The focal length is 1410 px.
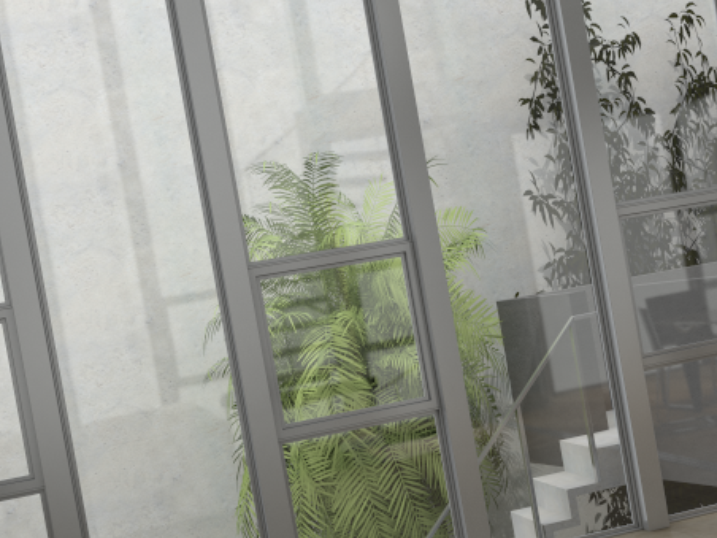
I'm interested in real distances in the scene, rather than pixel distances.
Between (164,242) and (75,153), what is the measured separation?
55 cm

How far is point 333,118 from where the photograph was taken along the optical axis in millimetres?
6711

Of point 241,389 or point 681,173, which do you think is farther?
point 681,173

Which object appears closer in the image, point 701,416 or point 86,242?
point 86,242

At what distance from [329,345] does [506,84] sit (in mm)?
1545

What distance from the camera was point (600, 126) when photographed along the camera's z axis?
6.85m

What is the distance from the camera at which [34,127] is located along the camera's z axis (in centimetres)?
645

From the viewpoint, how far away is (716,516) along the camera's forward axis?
6.86 m

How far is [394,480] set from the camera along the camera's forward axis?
6689 mm

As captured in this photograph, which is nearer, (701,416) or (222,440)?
(222,440)

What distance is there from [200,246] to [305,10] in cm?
122

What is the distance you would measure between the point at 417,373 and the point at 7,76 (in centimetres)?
229

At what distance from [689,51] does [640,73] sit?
301mm

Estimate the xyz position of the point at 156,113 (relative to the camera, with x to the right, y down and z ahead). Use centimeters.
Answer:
(-91, -71, 655)

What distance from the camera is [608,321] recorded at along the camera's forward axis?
22.6 ft

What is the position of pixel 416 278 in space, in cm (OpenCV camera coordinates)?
(28, 5, 672)

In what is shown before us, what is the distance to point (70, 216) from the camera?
6461 millimetres

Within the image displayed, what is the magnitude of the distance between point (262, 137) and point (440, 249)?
980mm

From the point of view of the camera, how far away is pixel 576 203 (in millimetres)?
6928

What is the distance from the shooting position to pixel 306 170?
6.67 m

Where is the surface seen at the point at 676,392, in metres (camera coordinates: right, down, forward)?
(1.60, 0.63, 6.99)
